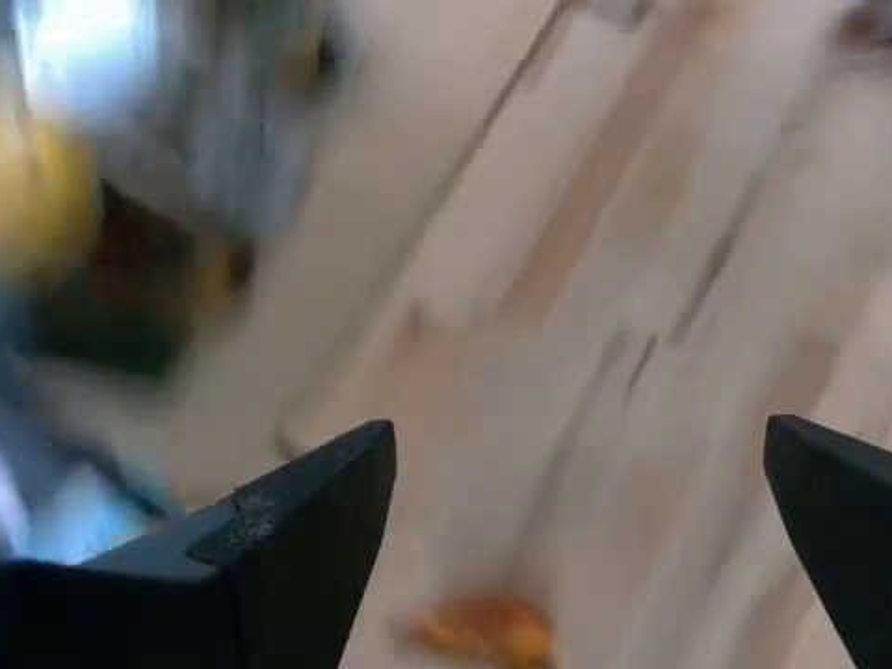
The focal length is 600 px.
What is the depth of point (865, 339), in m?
0.387
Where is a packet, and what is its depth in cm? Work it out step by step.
Location: (476, 629)
Opposite edges: (404, 629), (552, 629)
Span in the image = 552 − 404 = 148 px
Actual span ≈ 9.4 cm
Distance = focal length × actual span / span in the image = 600 × 9.4 / 148 = 38.1 cm
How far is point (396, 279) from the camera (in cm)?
42.5
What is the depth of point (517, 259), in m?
0.420
